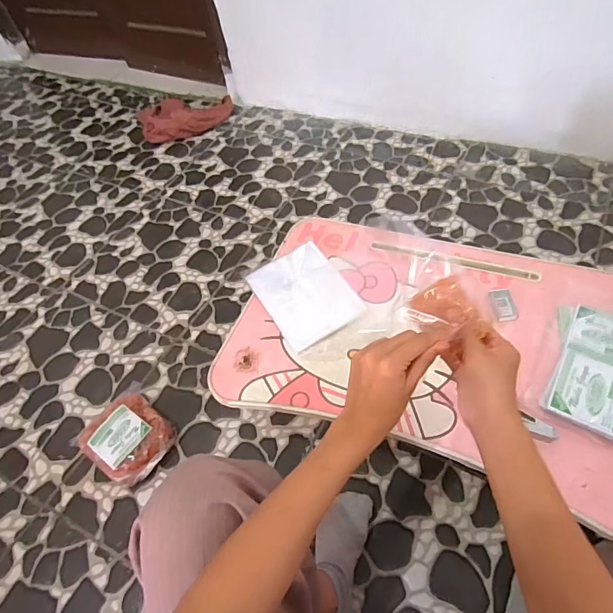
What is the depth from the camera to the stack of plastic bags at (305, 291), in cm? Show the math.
Edge pixels: (280, 256), (331, 336)
Physical size across the view ≈ 15.6 cm
Size in pixels = √((331 − 280)² + (336 − 256)²) = 95 px
Focal length ≈ 410 px
Depth = focal length × physical size ÷ size in pixels = 410 × 15.6 ÷ 95 = 67.3 cm
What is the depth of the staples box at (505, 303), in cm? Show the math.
Edge pixels: (498, 289), (508, 322)
Physical size across the view ≈ 5.2 cm
Size in pixels = √((508 − 498)² + (322 − 289)²) = 34 px
Depth = focal length × physical size ÷ size in pixels = 410 × 5.2 ÷ 34 = 62.7 cm
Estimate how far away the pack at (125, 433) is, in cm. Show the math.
Edge pixels: (98, 469), (157, 410)
Physical size across the view ≈ 16.2 cm
Size in pixels = √((157 − 98)² + (469 − 410)²) = 83 px
Depth = focal length × physical size ÷ size in pixels = 410 × 16.2 ÷ 83 = 80.0 cm
